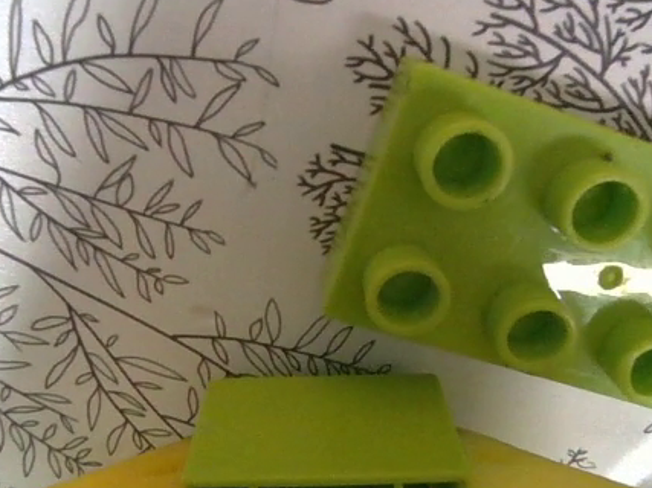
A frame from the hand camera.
the point at [414, 316] distance from viewpoint	7 cm
the point at [196, 66] z-depth	7 cm
range the point at [296, 208] to the point at [119, 217]	2 cm
the point at [296, 208] depth from viewpoint	8 cm
distance camera to the point at [419, 221]	7 cm
camera-to-point at [345, 382] distance	8 cm
